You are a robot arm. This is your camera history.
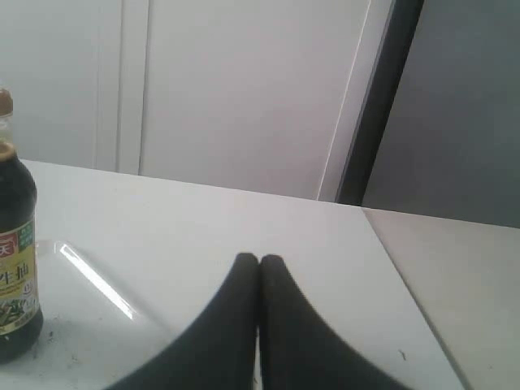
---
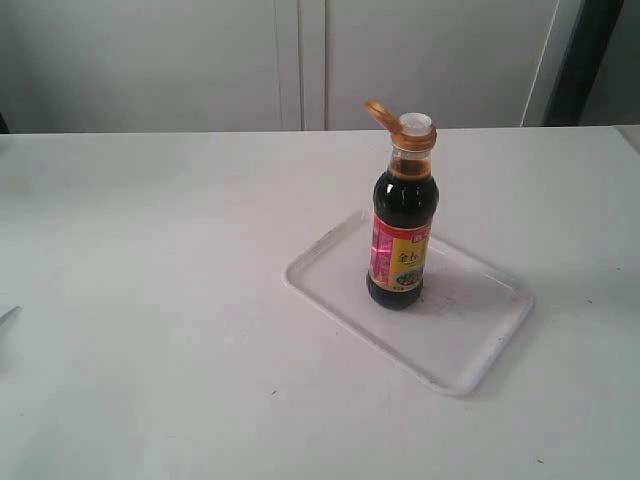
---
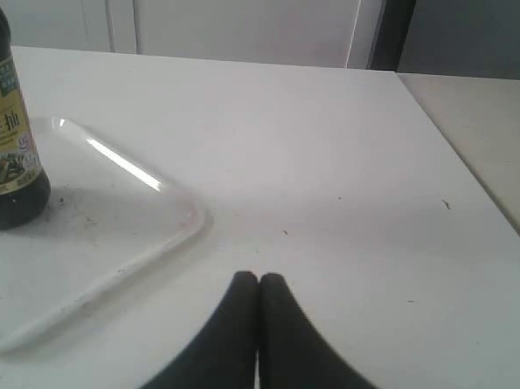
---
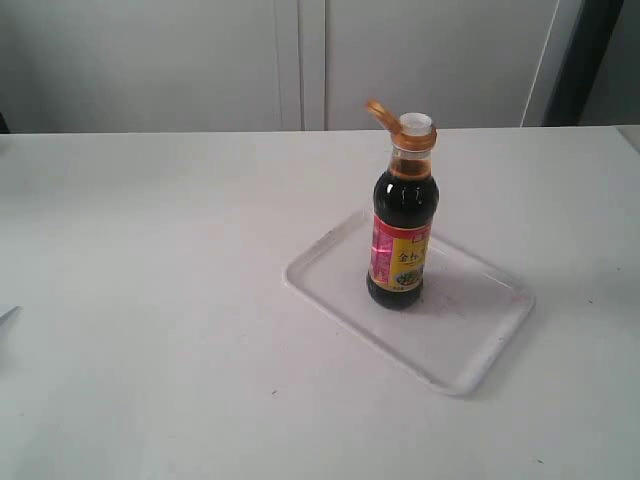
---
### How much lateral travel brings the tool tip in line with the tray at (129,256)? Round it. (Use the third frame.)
Left: 10 cm

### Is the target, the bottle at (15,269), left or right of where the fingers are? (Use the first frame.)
Left

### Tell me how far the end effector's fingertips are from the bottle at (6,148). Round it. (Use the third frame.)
27 cm

